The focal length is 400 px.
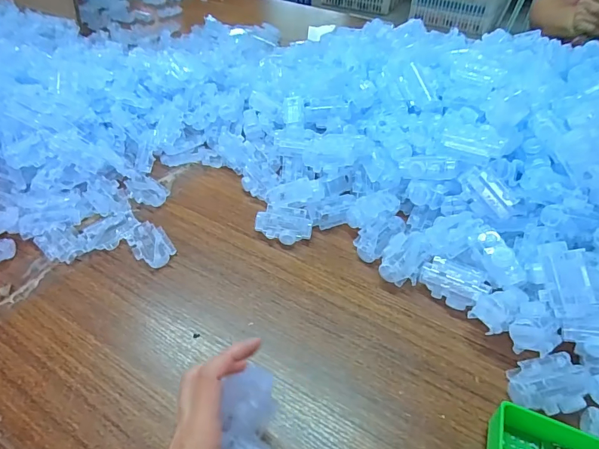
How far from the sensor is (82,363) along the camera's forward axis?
373 mm

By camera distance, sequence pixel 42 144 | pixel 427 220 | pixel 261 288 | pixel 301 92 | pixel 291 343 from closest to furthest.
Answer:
1. pixel 291 343
2. pixel 261 288
3. pixel 427 220
4. pixel 42 144
5. pixel 301 92

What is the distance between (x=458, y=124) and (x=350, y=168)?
0.471 ft

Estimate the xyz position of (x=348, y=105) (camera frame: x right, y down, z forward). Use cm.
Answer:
(7.2, -17.7, 60.5)

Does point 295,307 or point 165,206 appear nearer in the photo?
point 295,307

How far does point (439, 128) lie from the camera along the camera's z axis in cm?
52.3

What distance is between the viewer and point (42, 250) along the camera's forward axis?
462 mm

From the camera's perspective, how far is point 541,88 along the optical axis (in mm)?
519

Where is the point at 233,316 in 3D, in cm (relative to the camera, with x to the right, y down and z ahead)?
(-7.0, 9.6, 41.6)

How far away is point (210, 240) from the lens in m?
0.492

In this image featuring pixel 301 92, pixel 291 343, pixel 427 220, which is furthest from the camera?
pixel 301 92

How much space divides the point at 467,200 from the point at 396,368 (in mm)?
211

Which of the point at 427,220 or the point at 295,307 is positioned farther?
the point at 427,220

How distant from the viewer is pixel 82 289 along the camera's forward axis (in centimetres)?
43.2

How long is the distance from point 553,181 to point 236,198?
0.377 metres

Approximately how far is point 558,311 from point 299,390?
25.0 centimetres

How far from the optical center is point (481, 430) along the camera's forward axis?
1.138 ft

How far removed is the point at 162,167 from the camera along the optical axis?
590 millimetres

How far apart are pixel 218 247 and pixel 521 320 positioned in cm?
32.5

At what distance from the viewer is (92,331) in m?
0.398

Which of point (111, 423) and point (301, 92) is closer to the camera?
point (111, 423)

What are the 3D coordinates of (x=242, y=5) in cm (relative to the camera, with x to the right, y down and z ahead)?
(-17.1, -65.5, 119.4)

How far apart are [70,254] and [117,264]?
0.184ft
